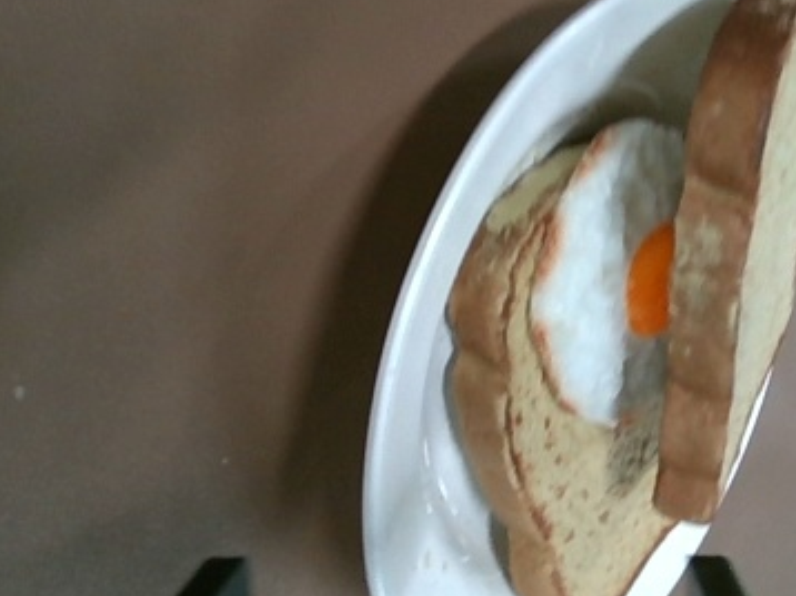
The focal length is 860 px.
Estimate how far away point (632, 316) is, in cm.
24.9
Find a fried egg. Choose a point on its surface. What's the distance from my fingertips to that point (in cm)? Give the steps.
Where the fingertips would meet: at (468, 584), depth: about 16.4 cm
Fried egg: at (648, 283), depth: about 24.7 cm
Ahead = object depth - fingertip depth = 24.7 - 16.4 = 8.3 cm
Right of the fingertips: about 4.6 cm
Down from the fingertips: about -5.5 cm
Total distance = sqrt(ahead^2 + right^2 + down^2) = sqrt(8.3^2 + 4.6^2 + (-5.5)^2) = 11.0 cm
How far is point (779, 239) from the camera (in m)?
0.254
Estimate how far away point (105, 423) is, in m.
0.165
